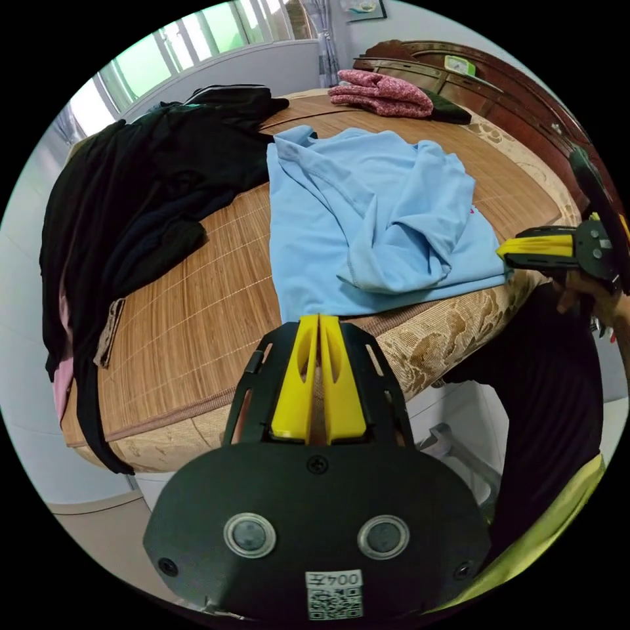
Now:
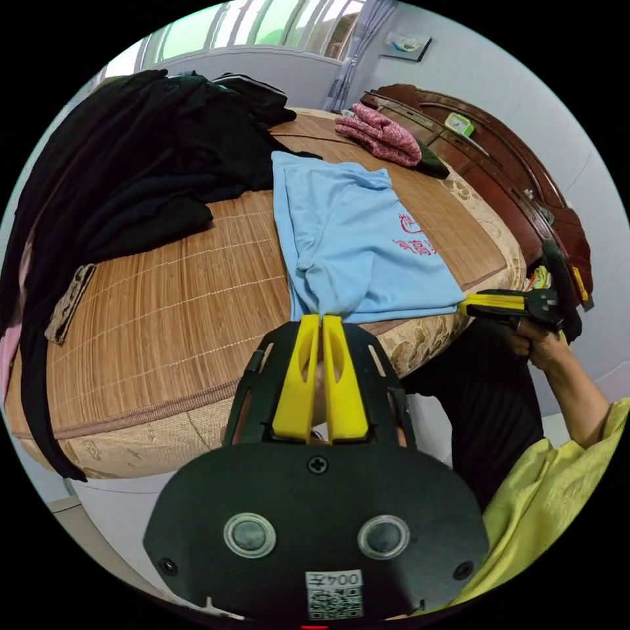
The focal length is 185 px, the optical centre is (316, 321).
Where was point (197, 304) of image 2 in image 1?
[195, 321]
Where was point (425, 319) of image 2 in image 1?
[463, 297]
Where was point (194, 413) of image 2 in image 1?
[196, 420]
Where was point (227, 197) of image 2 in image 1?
[219, 206]
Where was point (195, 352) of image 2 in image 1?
[194, 366]
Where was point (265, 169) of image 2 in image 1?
[254, 166]
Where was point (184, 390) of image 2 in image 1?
[187, 400]
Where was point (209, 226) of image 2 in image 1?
[203, 242]
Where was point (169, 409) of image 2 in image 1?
[178, 416]
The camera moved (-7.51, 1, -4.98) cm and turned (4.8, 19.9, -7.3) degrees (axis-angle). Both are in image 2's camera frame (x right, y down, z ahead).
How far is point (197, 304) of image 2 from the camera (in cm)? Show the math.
Match in image 1: (195, 321)
Lens distortion: too large to triangulate
Estimated depth ≈ 19.1 cm
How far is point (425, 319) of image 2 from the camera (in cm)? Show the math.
Match in image 1: (463, 297)
Lens distortion: too large to triangulate
Estimated depth ≈ 26.7 cm
